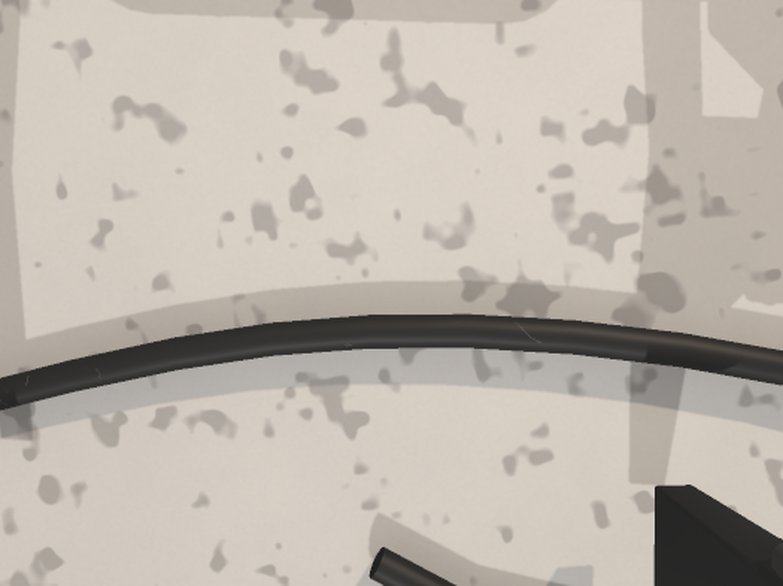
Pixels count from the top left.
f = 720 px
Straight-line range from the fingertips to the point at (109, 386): 2 inches.
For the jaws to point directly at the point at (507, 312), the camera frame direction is up.
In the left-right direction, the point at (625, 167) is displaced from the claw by 2 inches to the right.
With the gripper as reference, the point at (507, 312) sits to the right.
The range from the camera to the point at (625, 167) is 5 inches.
